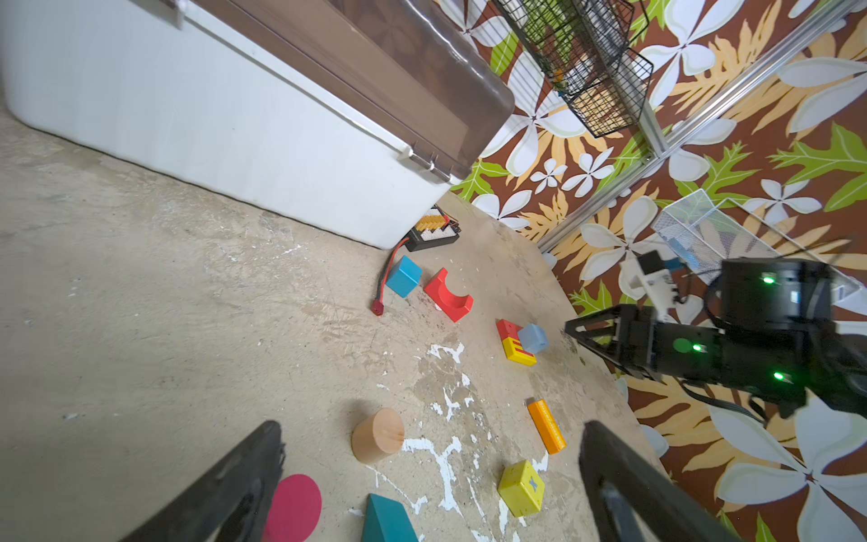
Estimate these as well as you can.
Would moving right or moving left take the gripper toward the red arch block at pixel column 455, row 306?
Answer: right
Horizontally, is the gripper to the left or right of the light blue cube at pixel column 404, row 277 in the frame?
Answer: right
